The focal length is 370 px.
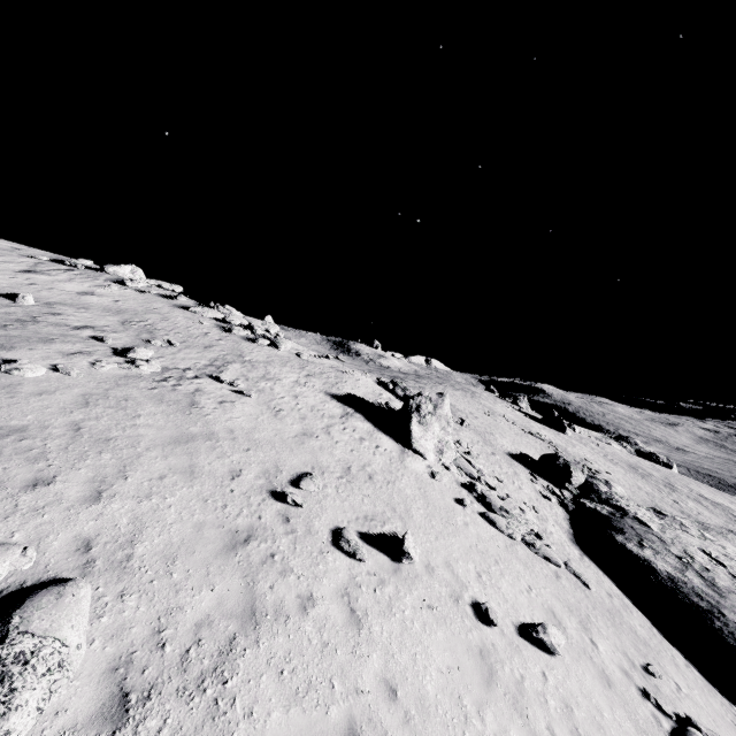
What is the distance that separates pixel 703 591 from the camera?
15.3 m

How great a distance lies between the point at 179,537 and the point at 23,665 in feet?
10.0

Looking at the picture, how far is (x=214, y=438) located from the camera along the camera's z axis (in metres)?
11.6

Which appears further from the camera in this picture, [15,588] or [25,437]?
[25,437]

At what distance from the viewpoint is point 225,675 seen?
5.54 meters

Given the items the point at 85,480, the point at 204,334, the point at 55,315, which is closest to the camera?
the point at 85,480

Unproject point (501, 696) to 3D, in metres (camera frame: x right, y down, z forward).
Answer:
(2.68, 6.56, 7.35)

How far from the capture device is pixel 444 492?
602 inches

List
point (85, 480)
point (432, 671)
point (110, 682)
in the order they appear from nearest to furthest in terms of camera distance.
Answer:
point (110, 682), point (432, 671), point (85, 480)

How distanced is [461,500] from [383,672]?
359 inches

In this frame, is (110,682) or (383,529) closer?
(110,682)

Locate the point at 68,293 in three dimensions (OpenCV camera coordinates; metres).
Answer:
(-15.20, -3.76, 18.67)

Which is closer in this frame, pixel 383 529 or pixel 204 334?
pixel 383 529

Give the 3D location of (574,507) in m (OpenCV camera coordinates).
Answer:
(12.45, 8.42, 22.19)

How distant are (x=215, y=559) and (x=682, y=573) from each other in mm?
19859

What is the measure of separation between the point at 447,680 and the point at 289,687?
10.7ft

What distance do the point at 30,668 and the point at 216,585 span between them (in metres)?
2.71

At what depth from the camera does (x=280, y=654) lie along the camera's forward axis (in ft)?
20.2

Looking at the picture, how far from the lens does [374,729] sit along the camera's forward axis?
5703 millimetres

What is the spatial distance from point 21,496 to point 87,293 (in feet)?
53.7

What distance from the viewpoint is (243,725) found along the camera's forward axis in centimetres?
506

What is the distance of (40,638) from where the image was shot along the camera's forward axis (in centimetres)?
489

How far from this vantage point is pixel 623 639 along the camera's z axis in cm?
1162
